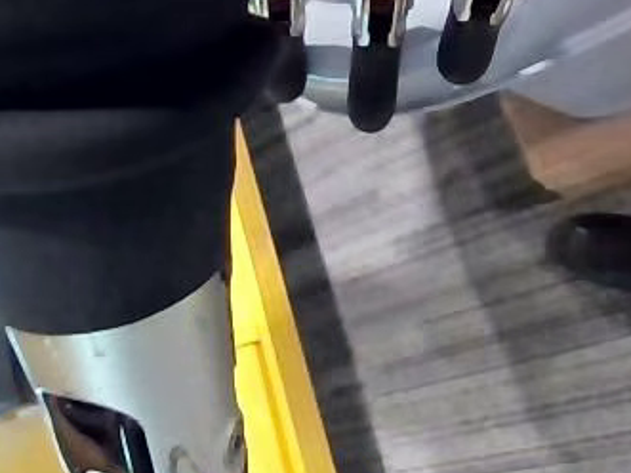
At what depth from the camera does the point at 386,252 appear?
68.6 cm

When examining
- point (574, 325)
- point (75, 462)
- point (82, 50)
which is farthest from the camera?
point (574, 325)

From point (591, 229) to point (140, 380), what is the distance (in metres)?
0.587

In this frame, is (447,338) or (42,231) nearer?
(42,231)

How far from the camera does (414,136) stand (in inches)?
26.48

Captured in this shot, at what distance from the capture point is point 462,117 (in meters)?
0.647

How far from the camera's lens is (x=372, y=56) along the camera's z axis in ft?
0.505

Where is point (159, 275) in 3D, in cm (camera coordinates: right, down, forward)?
(-1.6, 0.4, 6.0)

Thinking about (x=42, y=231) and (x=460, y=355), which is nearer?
(x=42, y=231)

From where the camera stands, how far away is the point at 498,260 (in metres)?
0.625

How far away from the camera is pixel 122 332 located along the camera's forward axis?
61 mm

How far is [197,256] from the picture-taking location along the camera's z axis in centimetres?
6.3

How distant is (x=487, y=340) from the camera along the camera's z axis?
0.629m

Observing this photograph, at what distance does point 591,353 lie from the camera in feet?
1.910

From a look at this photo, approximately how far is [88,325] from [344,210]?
657 millimetres

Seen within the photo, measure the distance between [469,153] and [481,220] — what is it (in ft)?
0.244

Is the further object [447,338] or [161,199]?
[447,338]

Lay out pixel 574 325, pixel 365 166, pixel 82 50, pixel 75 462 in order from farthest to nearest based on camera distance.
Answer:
pixel 365 166 > pixel 574 325 > pixel 75 462 > pixel 82 50

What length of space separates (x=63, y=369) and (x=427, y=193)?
62.3 cm

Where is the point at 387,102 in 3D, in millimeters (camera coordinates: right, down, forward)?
(20, -38, 163)

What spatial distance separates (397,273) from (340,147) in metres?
0.171

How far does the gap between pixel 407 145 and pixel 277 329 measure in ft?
0.848

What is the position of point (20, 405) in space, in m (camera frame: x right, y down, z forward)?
(-0.325, 0.184, 0.638)
